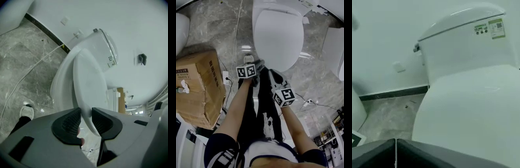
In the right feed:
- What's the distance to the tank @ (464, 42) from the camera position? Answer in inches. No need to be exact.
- 19 inches
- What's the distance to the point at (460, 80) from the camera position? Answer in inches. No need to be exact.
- 19 inches
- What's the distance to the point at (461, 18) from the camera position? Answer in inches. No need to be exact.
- 17 inches
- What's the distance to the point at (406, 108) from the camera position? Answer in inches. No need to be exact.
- 42 inches
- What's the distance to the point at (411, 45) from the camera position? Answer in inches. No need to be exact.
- 32 inches
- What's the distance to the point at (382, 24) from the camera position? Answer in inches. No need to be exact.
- 28 inches
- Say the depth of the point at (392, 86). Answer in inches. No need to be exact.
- 45 inches
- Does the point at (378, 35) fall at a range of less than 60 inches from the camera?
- Yep
